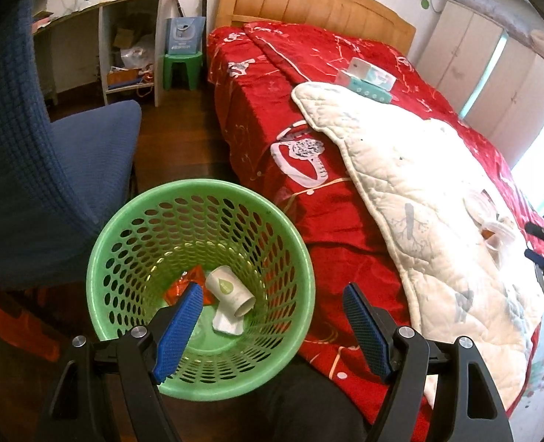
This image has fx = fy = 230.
Operator: What's the z-distance of pixel [327, 285] from the camera? Report lengths in centimetres.
Robot: 27.4
Operator: Determine whether pixel [103, 233] is positioned farther from the camera than pixel [240, 330].
Robot: no
Operator: Need depth of pixel [137, 159] from the camera. Report lengths in centimetres.
Robot: 91.4
Operator: Compute the depth of pixel [256, 328] in camera coordinates. Report lengths in centimetres.
Robot: 37.6
Operator: depth from camera for pixel [359, 195]
Report lengths in centimetres.
Robot: 31.2
